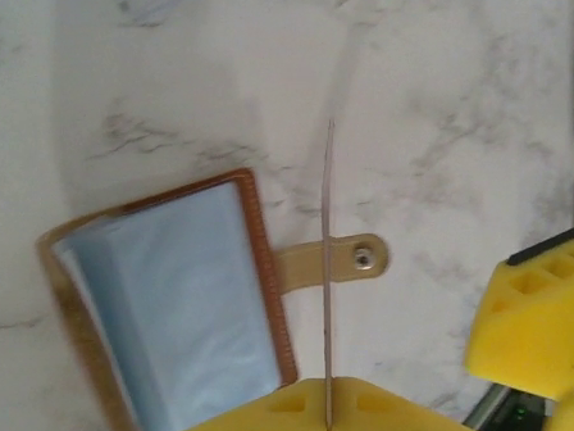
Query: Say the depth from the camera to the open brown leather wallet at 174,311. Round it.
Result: Looking through the camera, the open brown leather wallet at 174,311 is about 18 cm away.
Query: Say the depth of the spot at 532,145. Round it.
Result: Looking through the camera, the spot at 532,145 is about 48 cm away.
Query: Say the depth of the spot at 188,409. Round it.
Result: Looking through the camera, the spot at 188,409 is about 19 cm away.
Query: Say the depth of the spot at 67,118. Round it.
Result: Looking through the camera, the spot at 67,118 is about 17 cm away.
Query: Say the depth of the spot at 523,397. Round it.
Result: Looking through the camera, the spot at 523,397 is about 46 cm away.
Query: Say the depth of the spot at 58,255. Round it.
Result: Looking through the camera, the spot at 58,255 is about 16 cm away.
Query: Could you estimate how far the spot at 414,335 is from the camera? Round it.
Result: The distance from the camera to the spot at 414,335 is 32 cm.
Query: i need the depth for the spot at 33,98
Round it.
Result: The picture puts the spot at 33,98 at a depth of 16 cm.
